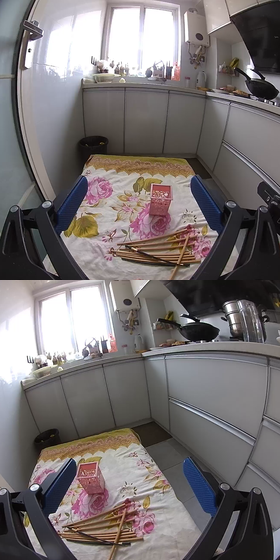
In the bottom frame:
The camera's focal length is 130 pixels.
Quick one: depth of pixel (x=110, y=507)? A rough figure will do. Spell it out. three hundred sixty-four millimetres
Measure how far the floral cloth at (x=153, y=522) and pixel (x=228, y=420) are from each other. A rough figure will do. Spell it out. five hundred thirty-six millimetres
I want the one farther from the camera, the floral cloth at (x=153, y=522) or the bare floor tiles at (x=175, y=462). the bare floor tiles
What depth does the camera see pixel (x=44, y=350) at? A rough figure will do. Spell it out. one thousand two hundred ninety-six millimetres
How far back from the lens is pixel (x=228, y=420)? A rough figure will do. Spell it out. five hundred thirty-two millimetres
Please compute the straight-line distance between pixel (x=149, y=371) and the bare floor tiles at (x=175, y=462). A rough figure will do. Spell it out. eight hundred thirty-five millimetres
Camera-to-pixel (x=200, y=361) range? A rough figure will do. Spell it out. five hundred ninety-six millimetres
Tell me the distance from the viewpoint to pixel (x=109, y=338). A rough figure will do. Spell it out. one thousand five hundred forty-three millimetres
